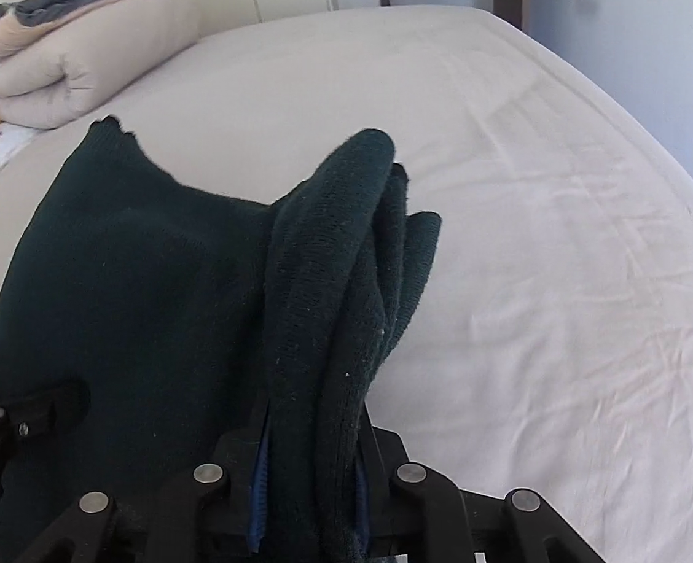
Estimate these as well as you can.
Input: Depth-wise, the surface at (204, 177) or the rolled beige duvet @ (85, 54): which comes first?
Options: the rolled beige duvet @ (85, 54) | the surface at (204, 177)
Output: the surface at (204, 177)
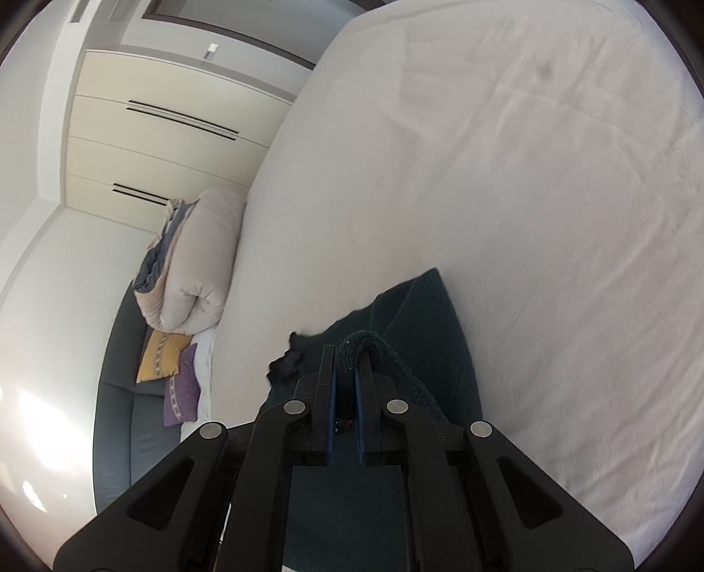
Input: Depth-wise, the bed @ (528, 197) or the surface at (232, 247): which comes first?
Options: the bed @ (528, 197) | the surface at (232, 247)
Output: the bed @ (528, 197)
